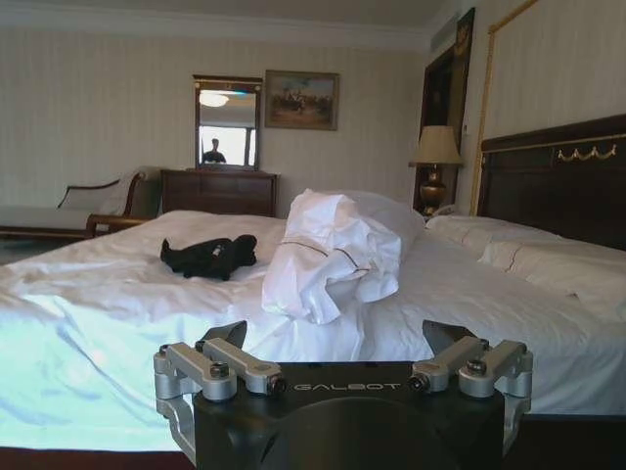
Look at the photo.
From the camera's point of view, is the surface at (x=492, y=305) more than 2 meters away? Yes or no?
No.
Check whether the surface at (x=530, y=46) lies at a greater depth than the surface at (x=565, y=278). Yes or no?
Yes.
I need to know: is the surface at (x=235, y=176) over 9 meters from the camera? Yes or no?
No.
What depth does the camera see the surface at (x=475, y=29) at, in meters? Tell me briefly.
The surface at (x=475, y=29) is at a depth of 3.03 meters.
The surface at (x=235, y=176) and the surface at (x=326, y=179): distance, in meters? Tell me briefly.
Taking depth into account, the surface at (x=235, y=176) and the surface at (x=326, y=179) are 1.07 meters apart.
